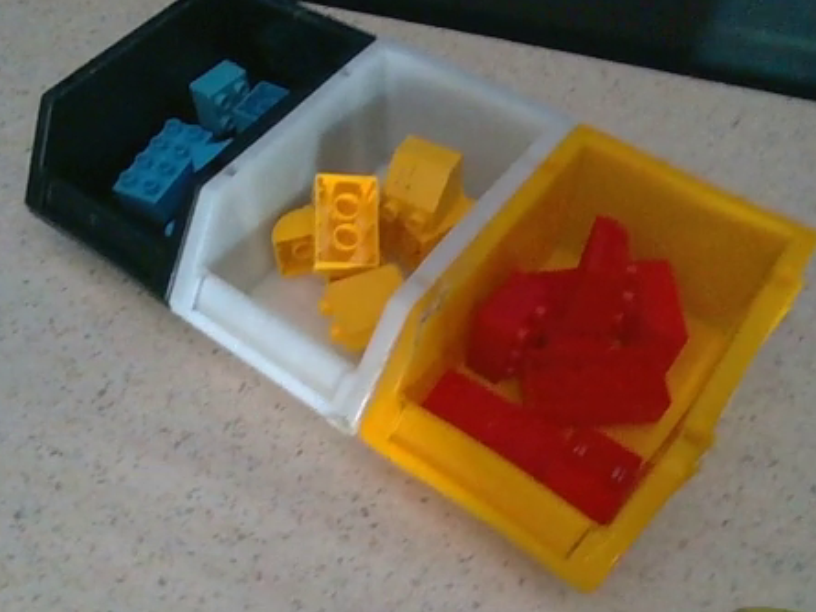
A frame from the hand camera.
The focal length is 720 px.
- If the wrist camera rolled 180 degrees about its lens axis, on which side of the yellow lego located at (343, 198) would the blue brick located at (219, 90) appear, left or right?
= right
- To grab the blue brick located at (219, 90) from the side while staying clear of the yellow lego located at (343, 198), approach from its left or right side, camera's view?
= left
